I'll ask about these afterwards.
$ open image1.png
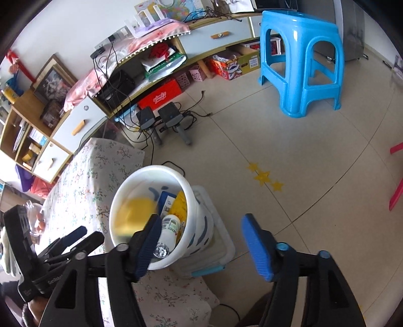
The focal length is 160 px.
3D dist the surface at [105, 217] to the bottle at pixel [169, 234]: 0.160 m
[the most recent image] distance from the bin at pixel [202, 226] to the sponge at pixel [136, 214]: 0.134 m
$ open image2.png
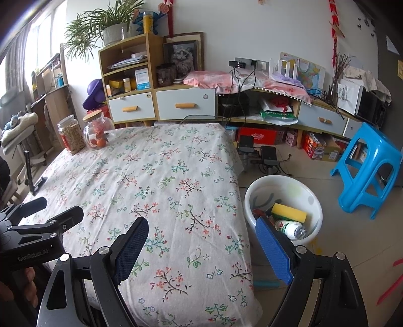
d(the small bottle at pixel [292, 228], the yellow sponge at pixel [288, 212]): 0.073 m
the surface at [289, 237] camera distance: 0.244 m
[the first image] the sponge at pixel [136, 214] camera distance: 0.289 m
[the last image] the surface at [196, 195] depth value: 0.312 m
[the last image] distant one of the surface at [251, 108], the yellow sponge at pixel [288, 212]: the surface at [251, 108]
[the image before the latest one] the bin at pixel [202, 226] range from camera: 0.283 m
